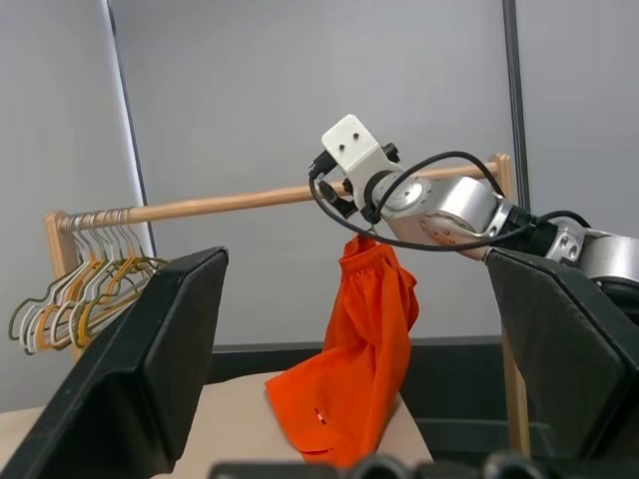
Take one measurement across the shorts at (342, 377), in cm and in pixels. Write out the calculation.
True size ≈ 25.7 cm
Endpoints: (299, 452), (405, 270)
Apparent size = √((405 − 299)² + (452 − 270)²) = 211 px
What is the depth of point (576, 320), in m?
0.070
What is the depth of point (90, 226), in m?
0.646
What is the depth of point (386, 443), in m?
0.446
